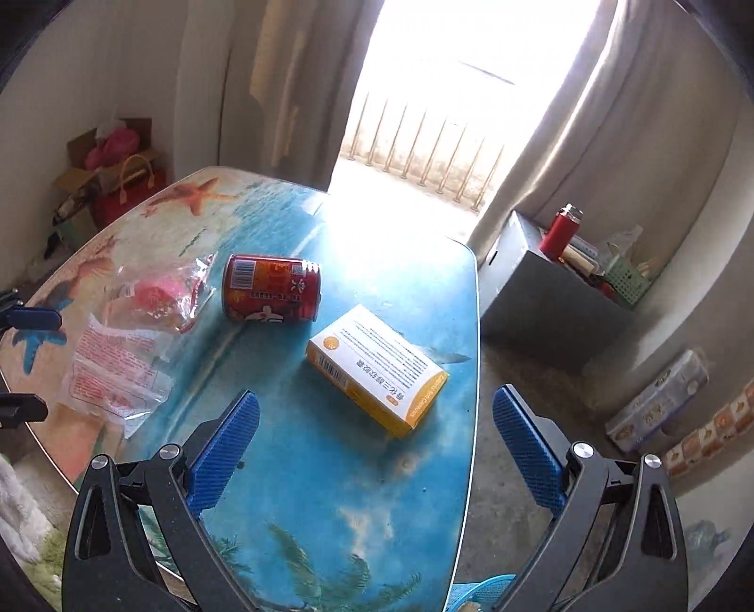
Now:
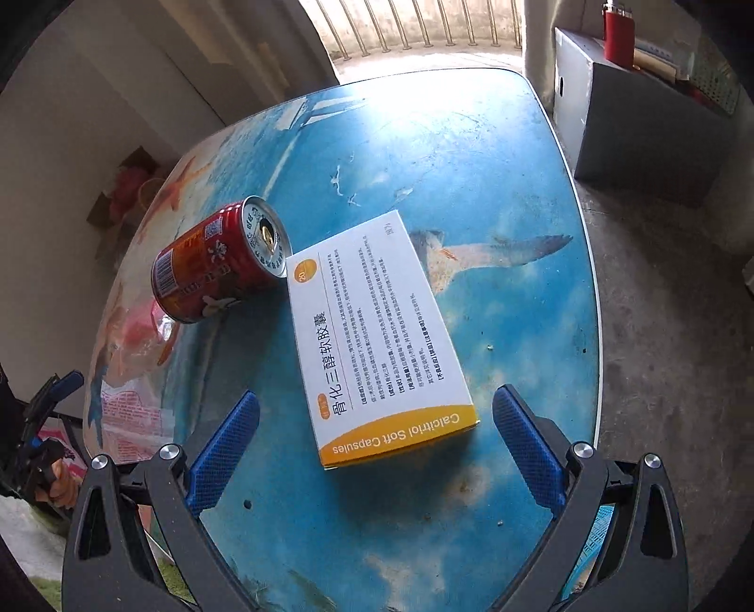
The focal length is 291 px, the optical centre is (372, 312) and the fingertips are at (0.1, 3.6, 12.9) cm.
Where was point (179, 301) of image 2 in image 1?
[244, 298]
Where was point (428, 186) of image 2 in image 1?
[401, 307]
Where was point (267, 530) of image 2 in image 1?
[254, 487]
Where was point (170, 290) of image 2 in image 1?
[242, 287]
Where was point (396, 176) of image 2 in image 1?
[383, 292]
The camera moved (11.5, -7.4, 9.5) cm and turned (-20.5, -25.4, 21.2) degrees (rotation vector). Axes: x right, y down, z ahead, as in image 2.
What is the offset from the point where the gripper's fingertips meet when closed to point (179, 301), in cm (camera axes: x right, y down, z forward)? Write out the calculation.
Match in image 1: (244, 298)
Lens distortion: too large to triangulate
Depth ≈ 16.7 cm
Right of the camera ≈ -13.2 cm
Down from the camera ≈ -0.7 cm
Offset = (right, down, depth) − fingertips = (-13.2, -0.7, 16.7) − (0.1, 3.6, 12.9) = (-13.3, -4.3, 3.8) cm
Would closing now pinch that exact spot? no
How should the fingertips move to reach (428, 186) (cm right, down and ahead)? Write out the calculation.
Match in image 1: (401, 307)
Lens distortion: small
Without the rotation = (401, 307) rotated by (20.5, 25.4, -21.2) degrees = (527, 146)
Disparity in x = 527 − 428 = 99 px
Pixels from centre = 527 − 372 = 155 px
Depth = (focal length × move right − pixels from centre × move ahead) ÷ disparity = (291 × 11.5 − 155 × 9.5) ÷ 99 = (3346.5 − 1472.5) ÷ 99 = 1874 ÷ 99 = 18.9 cm
Right of the camera ≈ 4.0 cm
Down from the camera ≈ -8.9 cm
Offset = (right, down, depth) − fingertips = (4.0, -8.9, 18.9) − (0.1, 3.6, 12.9) = (3.9, -12.5, 6.0) cm
Would closing now pinch that exact spot? no
